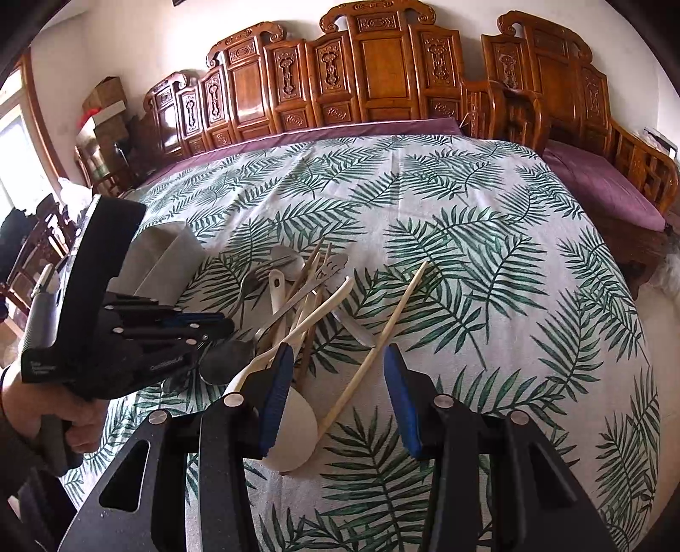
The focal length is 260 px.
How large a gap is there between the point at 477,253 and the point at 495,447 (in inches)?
8.31

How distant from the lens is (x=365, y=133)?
0.865 meters

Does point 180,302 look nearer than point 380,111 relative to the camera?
Yes

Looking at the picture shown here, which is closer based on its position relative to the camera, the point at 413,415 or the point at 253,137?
the point at 413,415

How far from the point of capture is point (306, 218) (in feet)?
1.065

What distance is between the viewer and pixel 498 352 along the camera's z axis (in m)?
0.166

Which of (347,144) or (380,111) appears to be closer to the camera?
(347,144)

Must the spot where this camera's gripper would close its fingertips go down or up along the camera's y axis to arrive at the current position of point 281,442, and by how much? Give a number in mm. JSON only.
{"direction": "down", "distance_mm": 56}

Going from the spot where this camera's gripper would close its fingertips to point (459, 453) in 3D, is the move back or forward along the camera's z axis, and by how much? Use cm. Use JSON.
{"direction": "back", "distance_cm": 7.5}

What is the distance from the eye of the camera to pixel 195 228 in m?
0.375

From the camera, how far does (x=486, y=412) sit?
0.141 meters

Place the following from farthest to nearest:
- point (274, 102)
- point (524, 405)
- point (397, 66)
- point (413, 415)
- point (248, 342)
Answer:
point (274, 102) → point (397, 66) → point (248, 342) → point (524, 405) → point (413, 415)

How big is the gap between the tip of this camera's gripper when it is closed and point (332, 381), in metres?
0.059

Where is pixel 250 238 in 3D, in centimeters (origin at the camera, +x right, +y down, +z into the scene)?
(-11.3, -6.1, 31.8)

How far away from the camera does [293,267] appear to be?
0.868 feet

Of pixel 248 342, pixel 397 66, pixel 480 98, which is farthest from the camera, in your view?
pixel 397 66

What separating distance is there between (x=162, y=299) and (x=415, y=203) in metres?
0.322

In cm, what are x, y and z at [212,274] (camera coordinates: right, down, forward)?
(-14.9, -1.4, 28.3)

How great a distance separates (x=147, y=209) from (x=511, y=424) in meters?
0.773

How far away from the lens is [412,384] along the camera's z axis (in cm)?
9.3

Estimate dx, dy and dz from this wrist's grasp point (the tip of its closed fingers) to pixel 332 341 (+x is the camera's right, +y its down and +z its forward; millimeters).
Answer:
(-6, 6, 72)

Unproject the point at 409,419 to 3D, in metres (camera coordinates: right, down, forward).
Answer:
(0.023, 0.043, 0.076)

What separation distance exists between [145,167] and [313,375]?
82.64 inches

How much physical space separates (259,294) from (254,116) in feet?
4.296

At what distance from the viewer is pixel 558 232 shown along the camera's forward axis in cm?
23.2

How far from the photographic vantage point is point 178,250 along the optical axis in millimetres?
262

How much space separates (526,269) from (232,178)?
53.1cm
